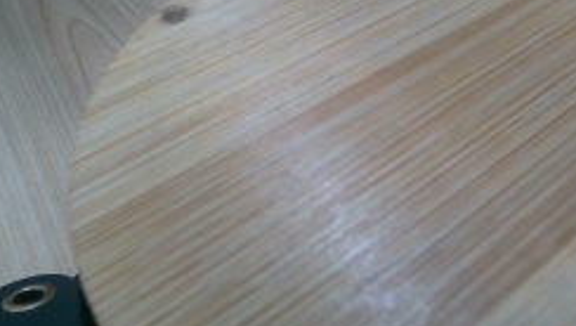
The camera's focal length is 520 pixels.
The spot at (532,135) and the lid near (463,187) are 10 millimeters apart.
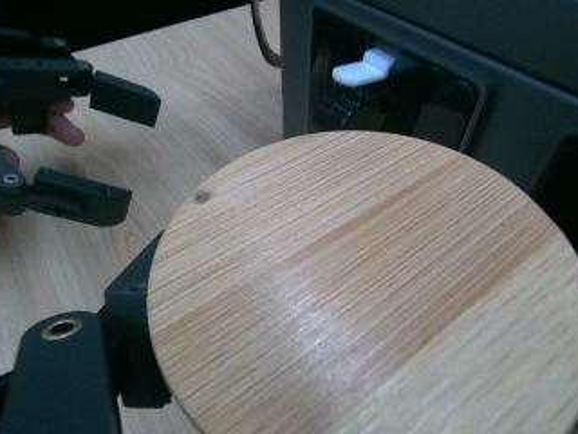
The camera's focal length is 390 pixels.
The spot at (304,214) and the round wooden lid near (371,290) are 21 millimeters apart.
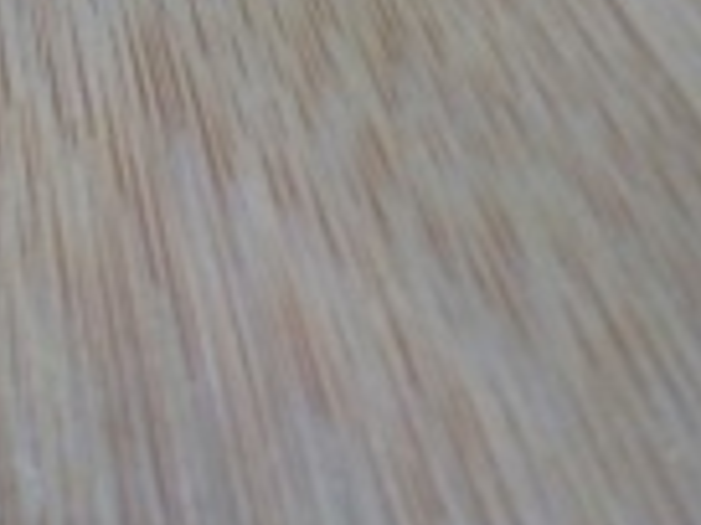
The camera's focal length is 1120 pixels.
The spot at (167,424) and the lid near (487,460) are 18 millimeters apart.
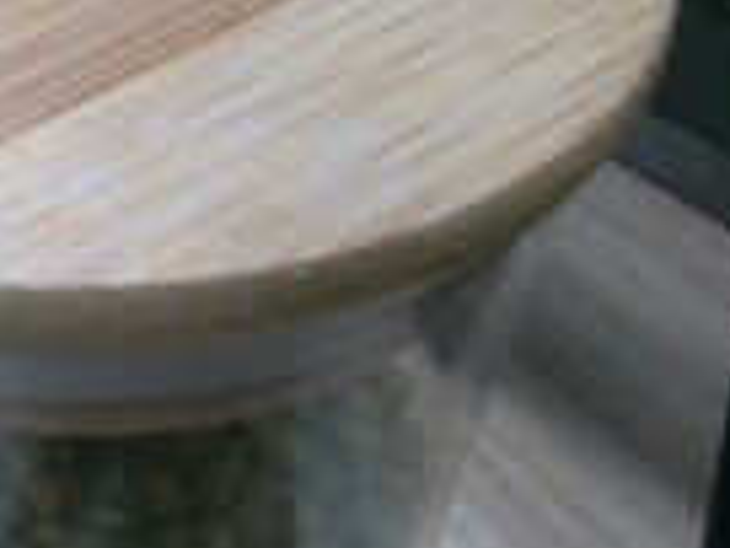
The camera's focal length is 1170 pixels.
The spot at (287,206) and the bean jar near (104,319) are 12 millimeters apart.
